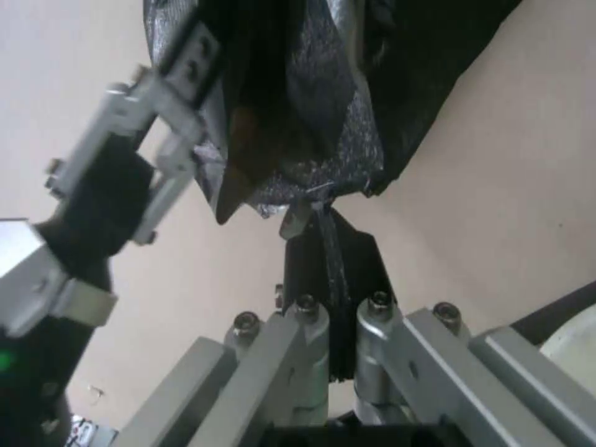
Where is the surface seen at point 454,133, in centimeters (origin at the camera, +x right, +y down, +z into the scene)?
(18.4, -8.0, 35.3)

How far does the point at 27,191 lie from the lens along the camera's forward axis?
1.621 feet

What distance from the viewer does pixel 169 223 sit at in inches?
19.77

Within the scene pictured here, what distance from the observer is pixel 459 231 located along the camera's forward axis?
0.435m

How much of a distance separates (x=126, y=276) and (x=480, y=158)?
2.097ft

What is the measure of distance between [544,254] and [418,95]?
32.0cm

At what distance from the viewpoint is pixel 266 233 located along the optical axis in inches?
19.26

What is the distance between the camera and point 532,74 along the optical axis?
30.5cm

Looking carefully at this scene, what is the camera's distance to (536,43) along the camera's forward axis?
0.949ft

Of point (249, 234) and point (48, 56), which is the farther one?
point (249, 234)

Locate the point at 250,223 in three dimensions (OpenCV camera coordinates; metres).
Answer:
(-0.077, 0.000, 0.481)

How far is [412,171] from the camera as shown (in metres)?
0.390

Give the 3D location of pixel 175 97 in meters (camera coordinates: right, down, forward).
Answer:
(-0.058, -0.045, 0.142)

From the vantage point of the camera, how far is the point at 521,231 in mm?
417

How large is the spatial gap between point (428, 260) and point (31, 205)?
66.9 cm

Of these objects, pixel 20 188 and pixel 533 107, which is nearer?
pixel 533 107

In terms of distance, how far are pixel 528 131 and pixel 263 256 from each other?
38.8cm

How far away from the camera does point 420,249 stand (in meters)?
0.467

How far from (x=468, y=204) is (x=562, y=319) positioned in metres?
0.269

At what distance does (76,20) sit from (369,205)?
389 mm

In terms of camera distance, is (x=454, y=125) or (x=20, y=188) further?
(x=20, y=188)
